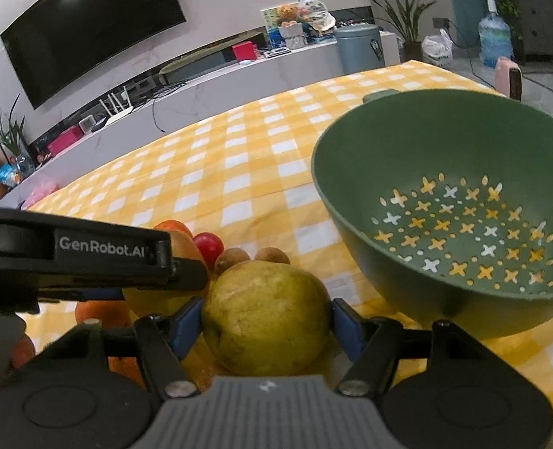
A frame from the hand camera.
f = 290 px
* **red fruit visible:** True.
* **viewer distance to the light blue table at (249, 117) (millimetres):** No light blue table visible.
